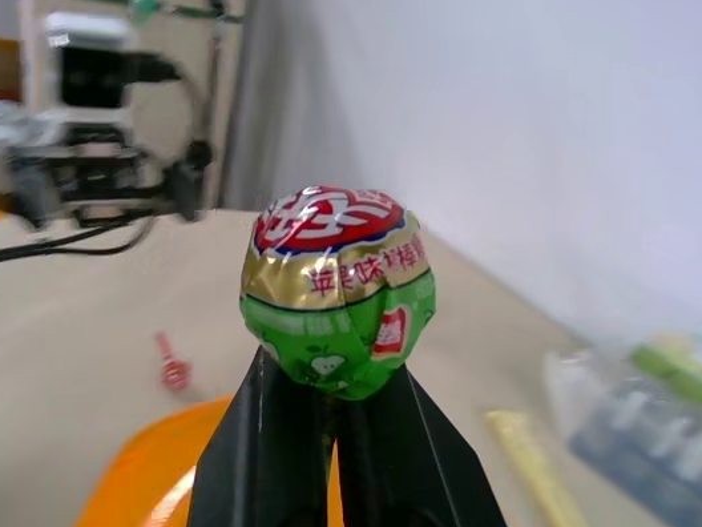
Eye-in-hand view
the lollipop camera depth: 6.3 cm
the lollipop grasp width: 2.6 cm
